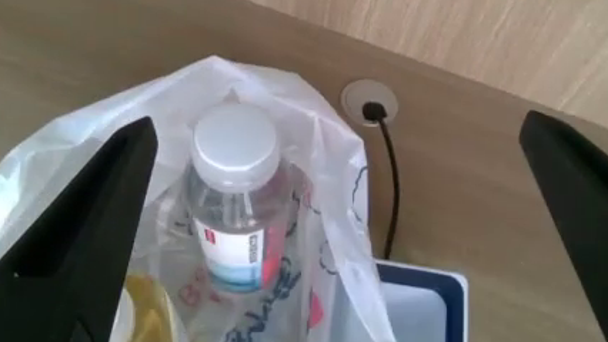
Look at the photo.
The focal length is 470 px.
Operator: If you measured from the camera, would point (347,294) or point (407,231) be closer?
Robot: point (347,294)
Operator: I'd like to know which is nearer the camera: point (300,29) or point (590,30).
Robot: point (590,30)
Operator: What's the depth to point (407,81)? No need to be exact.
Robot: 48 cm
